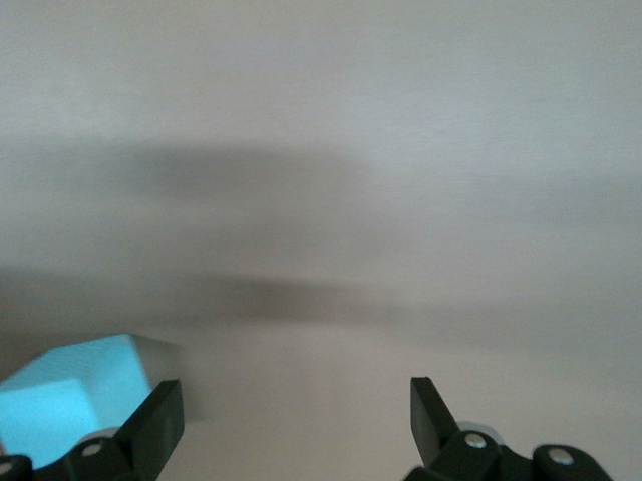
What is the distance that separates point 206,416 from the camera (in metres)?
0.287

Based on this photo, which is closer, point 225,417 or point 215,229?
point 215,229

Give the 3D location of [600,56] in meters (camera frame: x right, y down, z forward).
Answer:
(0.165, -0.111, 0.229)

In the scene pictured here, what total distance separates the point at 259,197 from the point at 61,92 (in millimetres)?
137

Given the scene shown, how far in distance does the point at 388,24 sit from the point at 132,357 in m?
0.274

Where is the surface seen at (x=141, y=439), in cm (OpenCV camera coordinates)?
(-5.5, 5.9, 11.6)

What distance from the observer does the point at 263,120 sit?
0.785 ft

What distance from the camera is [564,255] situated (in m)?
0.257

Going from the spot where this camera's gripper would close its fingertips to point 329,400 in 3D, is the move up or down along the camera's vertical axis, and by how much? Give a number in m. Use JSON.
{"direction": "down", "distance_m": 0.056}

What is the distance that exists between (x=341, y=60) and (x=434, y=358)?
8.18 inches

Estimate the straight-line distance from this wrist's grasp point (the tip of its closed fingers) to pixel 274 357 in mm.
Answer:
116

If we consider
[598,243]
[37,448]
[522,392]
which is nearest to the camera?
[37,448]

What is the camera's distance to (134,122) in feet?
0.788

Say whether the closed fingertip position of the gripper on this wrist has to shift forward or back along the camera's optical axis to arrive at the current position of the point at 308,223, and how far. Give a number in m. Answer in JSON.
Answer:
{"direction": "forward", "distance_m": 0.089}

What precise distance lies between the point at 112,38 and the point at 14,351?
226 mm

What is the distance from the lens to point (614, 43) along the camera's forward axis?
0.746 feet

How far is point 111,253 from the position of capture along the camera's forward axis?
0.847 feet

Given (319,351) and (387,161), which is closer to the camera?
(387,161)

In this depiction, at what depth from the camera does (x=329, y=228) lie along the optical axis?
10.00 inches

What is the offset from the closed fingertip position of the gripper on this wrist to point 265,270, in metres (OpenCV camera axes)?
(-0.028, -0.041, 0.096)

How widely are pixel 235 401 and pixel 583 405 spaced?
25.5cm

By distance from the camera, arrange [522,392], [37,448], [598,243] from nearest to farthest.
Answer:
[37,448] → [598,243] → [522,392]

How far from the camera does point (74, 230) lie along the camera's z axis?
0.836ft

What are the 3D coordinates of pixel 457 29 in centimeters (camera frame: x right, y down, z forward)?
(7.9, -12.5, 22.7)

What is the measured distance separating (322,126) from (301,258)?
85 millimetres

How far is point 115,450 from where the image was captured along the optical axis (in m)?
0.103
